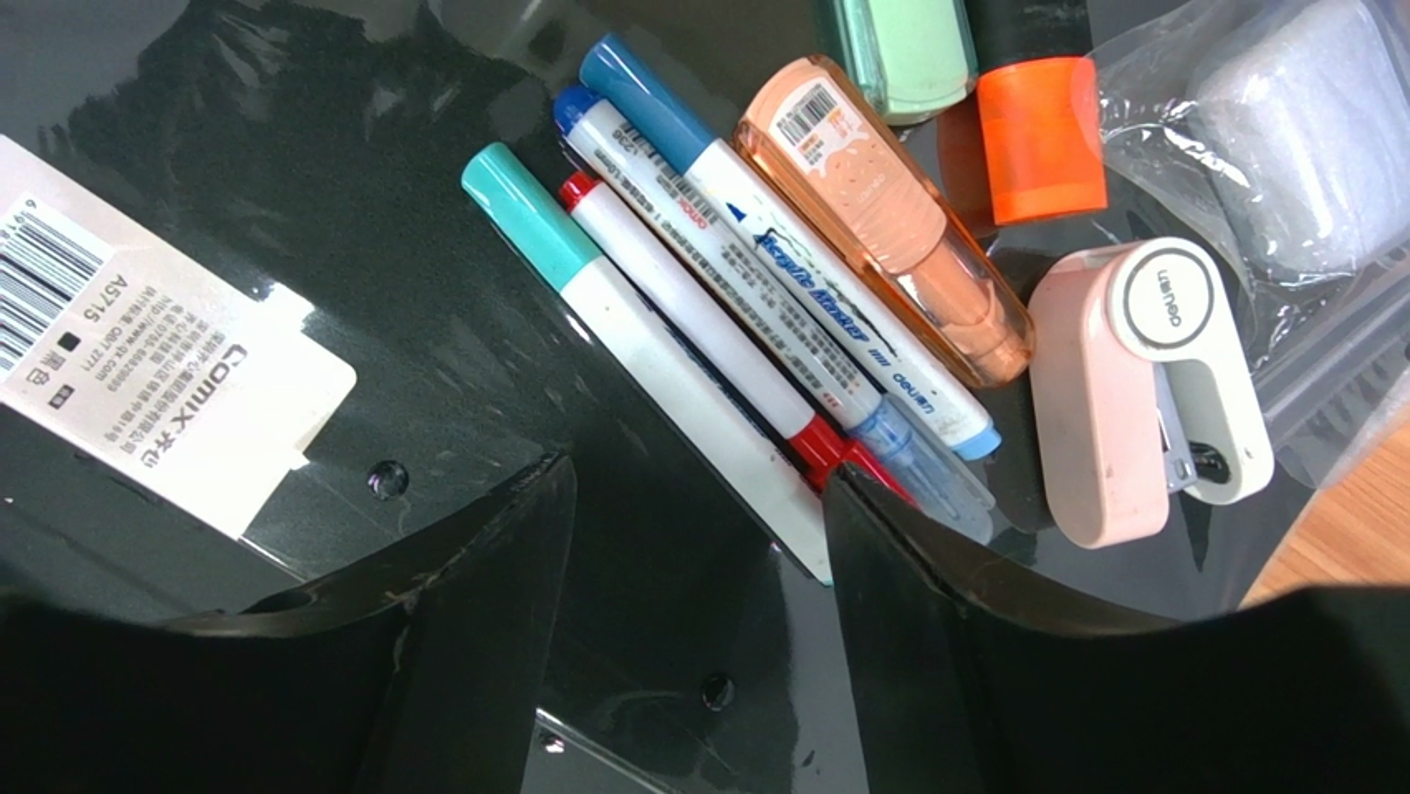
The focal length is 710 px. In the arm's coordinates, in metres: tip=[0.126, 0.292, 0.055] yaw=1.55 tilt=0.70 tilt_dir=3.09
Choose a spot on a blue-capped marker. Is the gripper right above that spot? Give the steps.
Blue-capped marker: pixel (765, 224)
Where the gripper would land: (691, 458)
Error right in the picture ≈ 0.016 m
Error up in the picture ≈ 0.051 m
Picture right, in the arm's axes = (cos(yaw), sin(yaw)) = (cos(1.55), sin(1.55)) = (0.021, 1.000)
Picture up, in the arm's axes = (-sin(yaw), cos(yaw)) = (-1.000, 0.021)
Move = error right × picture right + error up × picture up = 0.016 × (0.021, 1.000) + 0.051 × (-1.000, 0.021) = (-0.051, 0.017) m
New position = tip + move = (0.126, 0.292) + (-0.051, 0.017) = (0.075, 0.309) m
Distance to move = √((-0.051)² + 0.017²) = 0.054 m
Lined up (within 0.02 m)? 0.054 ≥ 0.02, so no
